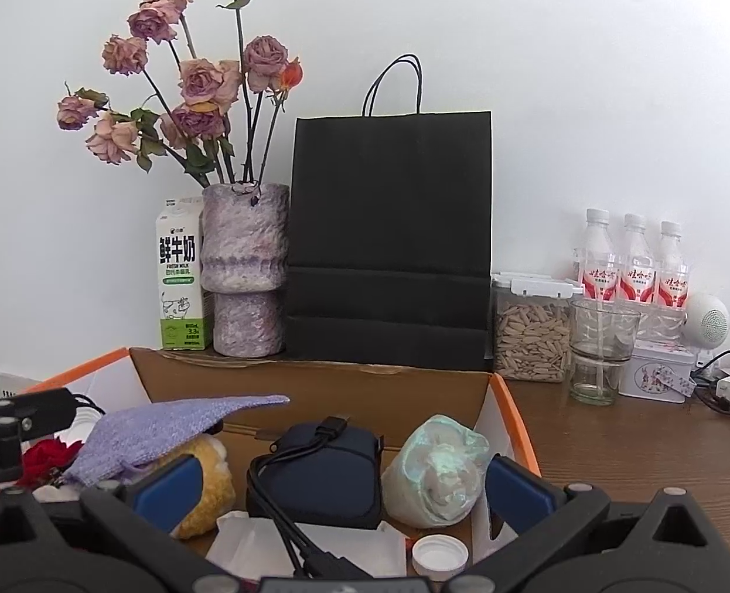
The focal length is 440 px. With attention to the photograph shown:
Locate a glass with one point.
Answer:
(600, 352)

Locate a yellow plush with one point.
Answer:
[207,487]

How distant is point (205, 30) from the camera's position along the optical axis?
2.121 ft

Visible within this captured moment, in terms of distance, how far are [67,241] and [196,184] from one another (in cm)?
36.2

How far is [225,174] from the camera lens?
56.0 centimetres

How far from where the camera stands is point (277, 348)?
613mm

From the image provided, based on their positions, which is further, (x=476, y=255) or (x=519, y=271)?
(x=519, y=271)

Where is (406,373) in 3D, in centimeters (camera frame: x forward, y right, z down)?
(32.3, 3.1, 5.7)

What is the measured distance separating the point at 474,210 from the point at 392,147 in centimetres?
12.7

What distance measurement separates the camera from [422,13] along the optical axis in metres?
0.572

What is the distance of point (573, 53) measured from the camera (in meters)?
0.532

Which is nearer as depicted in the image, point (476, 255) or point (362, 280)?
point (476, 255)

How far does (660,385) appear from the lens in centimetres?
44.0

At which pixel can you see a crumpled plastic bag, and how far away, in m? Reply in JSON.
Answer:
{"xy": [435, 474], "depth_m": 0.216}

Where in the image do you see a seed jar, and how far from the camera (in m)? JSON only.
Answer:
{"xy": [532, 336], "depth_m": 0.502}

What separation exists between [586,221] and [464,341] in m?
0.251

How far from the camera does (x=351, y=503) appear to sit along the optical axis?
201 millimetres

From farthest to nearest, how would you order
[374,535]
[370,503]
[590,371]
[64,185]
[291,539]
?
[64,185], [590,371], [370,503], [374,535], [291,539]

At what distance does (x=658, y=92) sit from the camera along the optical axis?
508 mm

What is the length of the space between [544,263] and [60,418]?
0.594 metres

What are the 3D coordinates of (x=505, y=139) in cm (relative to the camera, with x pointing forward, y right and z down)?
(57.7, 20.0, -23.0)

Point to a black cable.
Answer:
[275, 513]
